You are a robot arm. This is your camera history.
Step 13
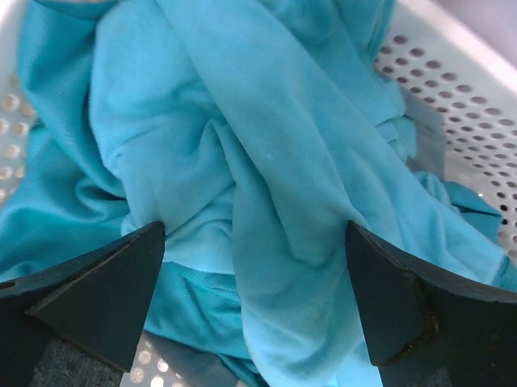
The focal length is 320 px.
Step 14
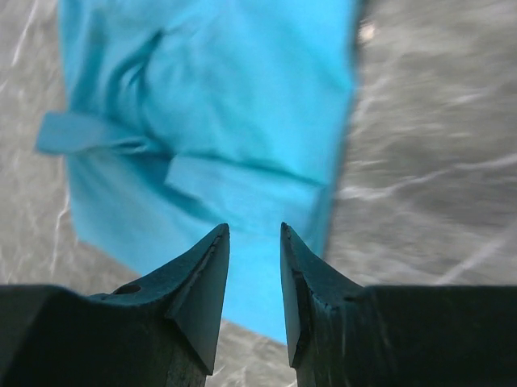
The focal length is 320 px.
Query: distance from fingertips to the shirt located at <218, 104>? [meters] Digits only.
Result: 0.091
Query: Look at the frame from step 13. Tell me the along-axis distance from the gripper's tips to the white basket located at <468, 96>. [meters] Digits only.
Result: 0.078
